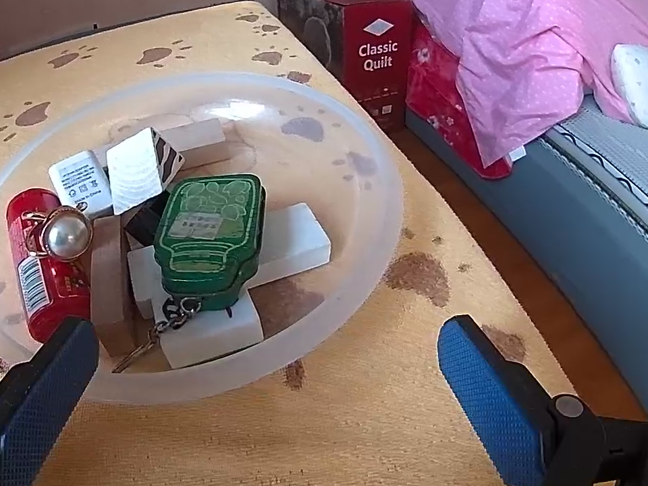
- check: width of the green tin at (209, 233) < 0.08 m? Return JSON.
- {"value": true}
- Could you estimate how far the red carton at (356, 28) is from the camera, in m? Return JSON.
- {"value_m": 1.230}
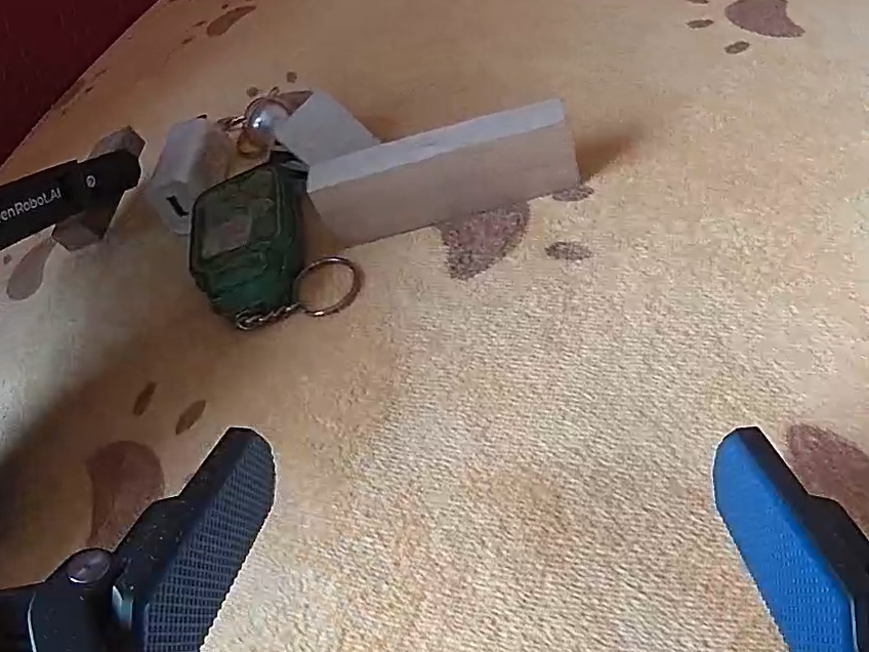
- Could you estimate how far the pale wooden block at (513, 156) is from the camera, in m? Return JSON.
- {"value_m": 0.207}
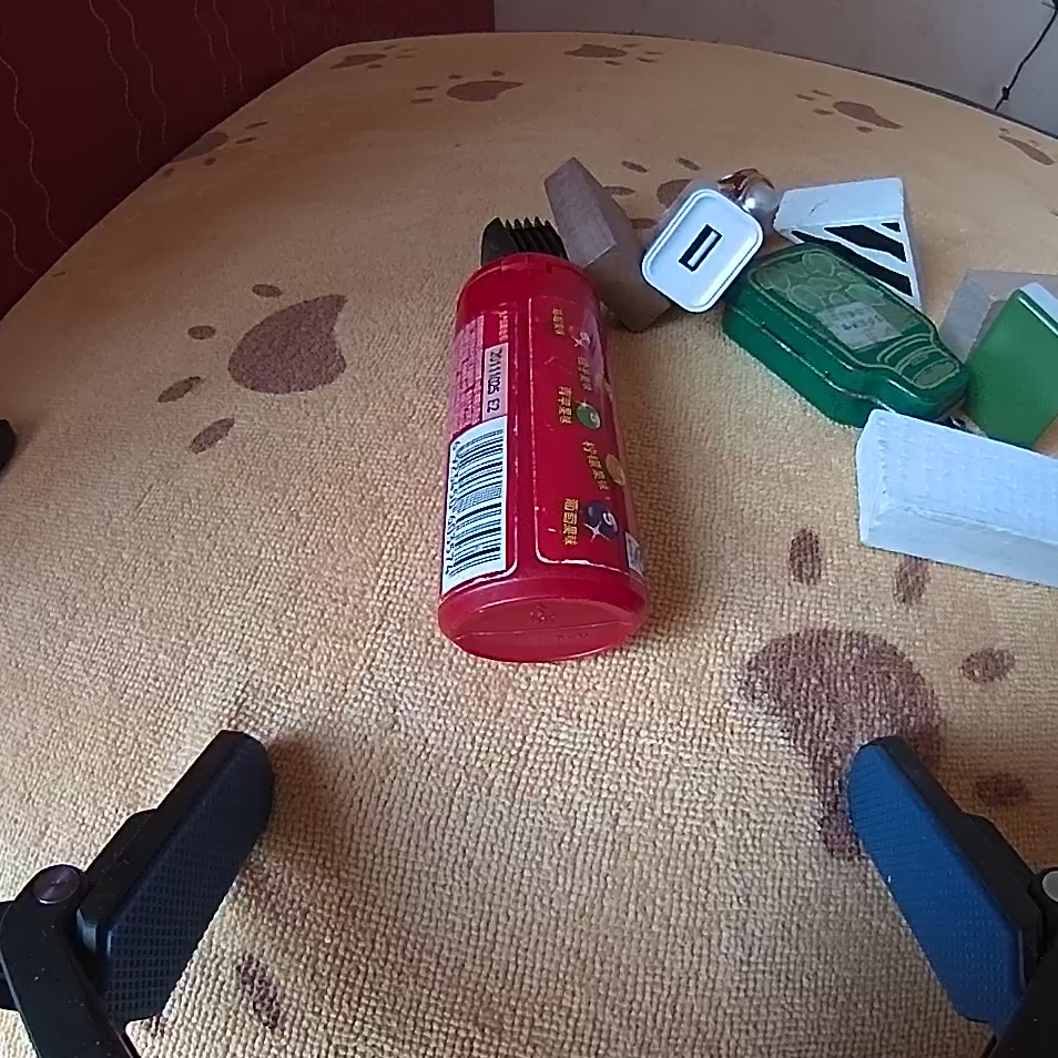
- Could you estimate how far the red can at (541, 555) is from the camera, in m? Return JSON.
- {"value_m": 0.105}
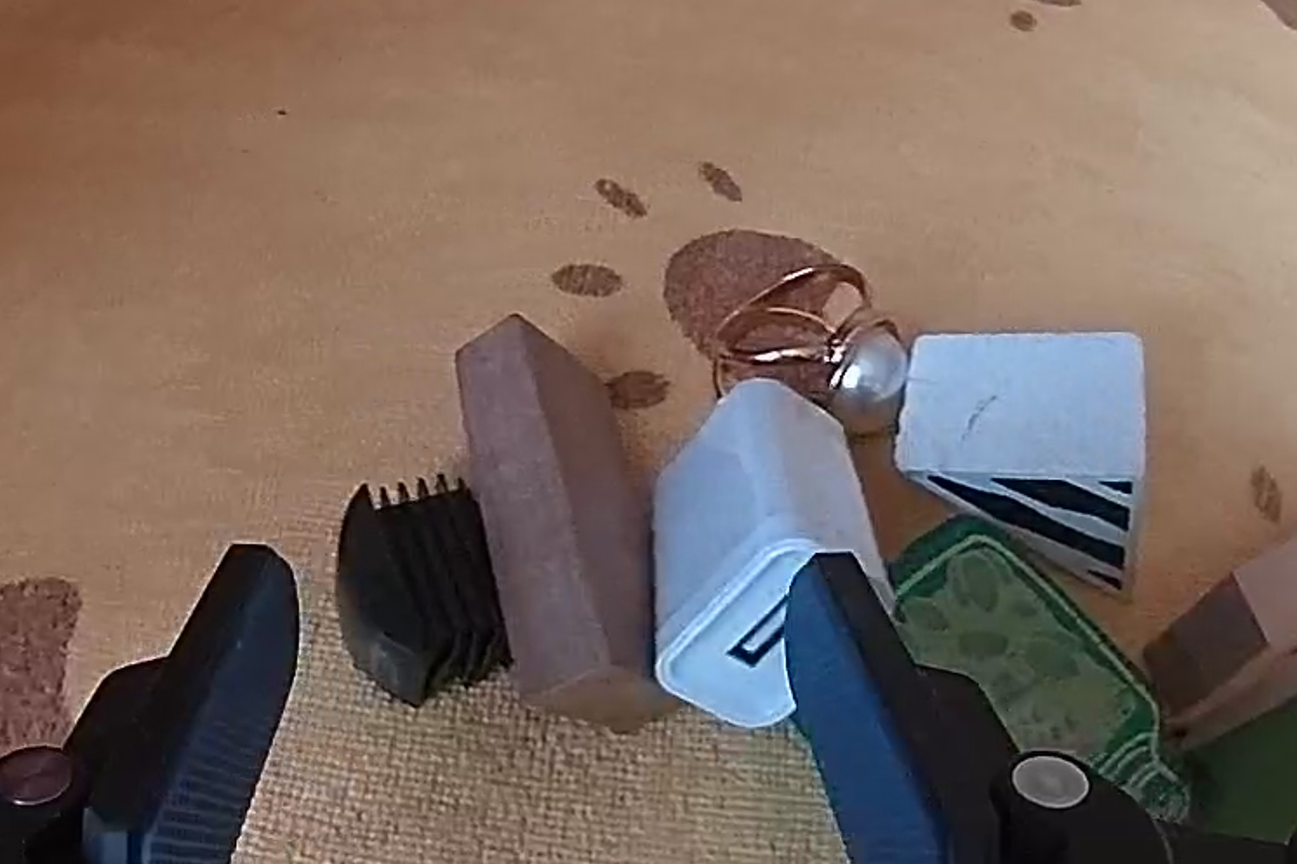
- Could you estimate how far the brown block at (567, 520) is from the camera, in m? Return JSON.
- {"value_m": 0.141}
